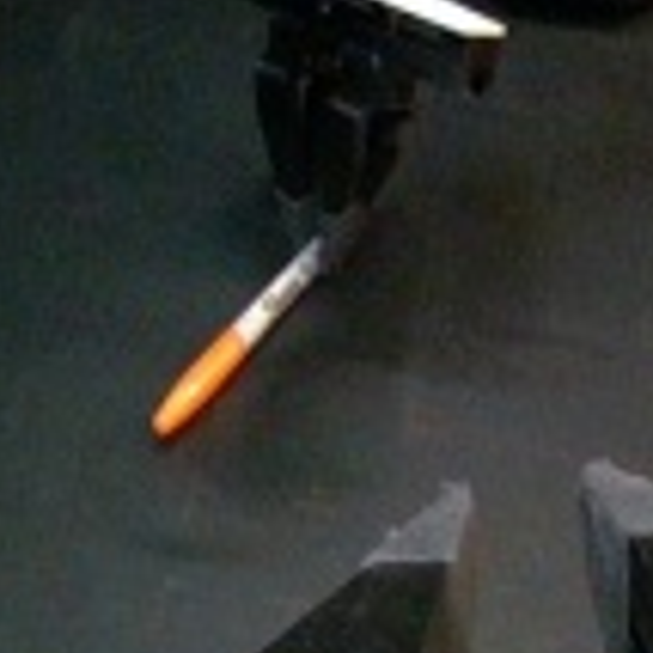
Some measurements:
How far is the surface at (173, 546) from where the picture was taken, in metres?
around 0.414 m
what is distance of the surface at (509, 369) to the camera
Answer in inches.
around 18.1 in
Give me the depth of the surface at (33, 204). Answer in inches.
around 21.6 in
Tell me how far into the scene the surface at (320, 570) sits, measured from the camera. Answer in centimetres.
around 40.2 cm
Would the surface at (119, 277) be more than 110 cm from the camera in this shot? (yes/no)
no
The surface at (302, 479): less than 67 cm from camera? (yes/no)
yes
